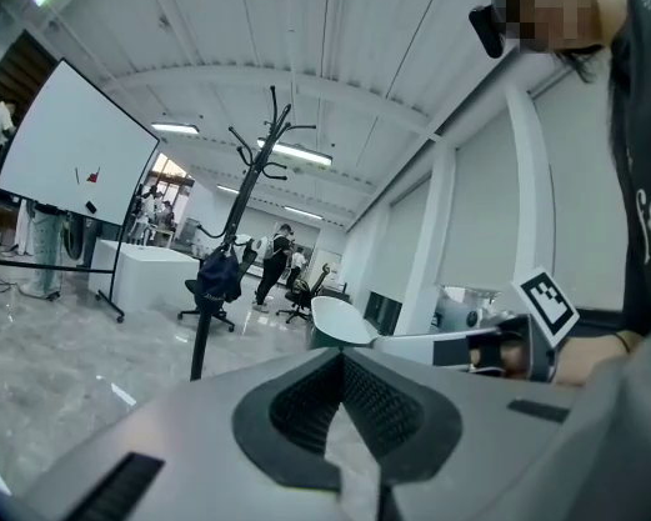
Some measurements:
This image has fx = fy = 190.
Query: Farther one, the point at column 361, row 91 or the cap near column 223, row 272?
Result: The farther one is the point at column 361, row 91.
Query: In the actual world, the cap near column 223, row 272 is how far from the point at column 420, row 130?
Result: approx 7.3 feet
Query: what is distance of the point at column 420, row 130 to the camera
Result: Around 5.4 feet.
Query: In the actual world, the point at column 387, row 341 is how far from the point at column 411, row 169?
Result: Close to 9.3 feet.
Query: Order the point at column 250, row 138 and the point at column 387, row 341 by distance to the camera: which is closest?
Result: The point at column 387, row 341 sits closer.
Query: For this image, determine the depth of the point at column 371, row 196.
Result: About 11.9 feet from the camera.
